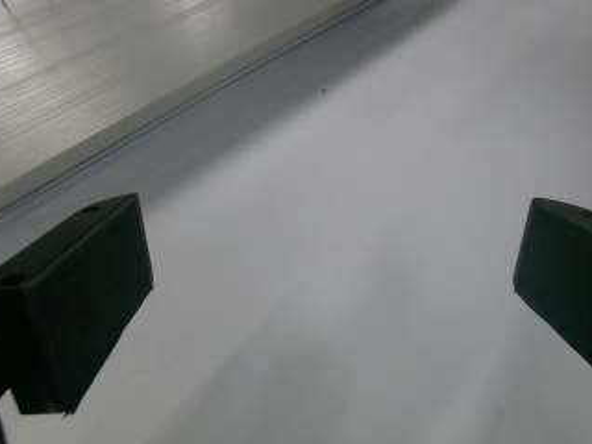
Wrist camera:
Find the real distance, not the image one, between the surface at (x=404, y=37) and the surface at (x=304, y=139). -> Roughly 12cm in a straight line.
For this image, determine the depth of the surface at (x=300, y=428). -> Estimated at 12cm.
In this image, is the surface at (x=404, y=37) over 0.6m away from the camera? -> no
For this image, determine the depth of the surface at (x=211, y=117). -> About 21cm.
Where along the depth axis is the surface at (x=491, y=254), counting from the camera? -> Close to 16cm.
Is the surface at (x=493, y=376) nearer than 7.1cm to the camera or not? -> no
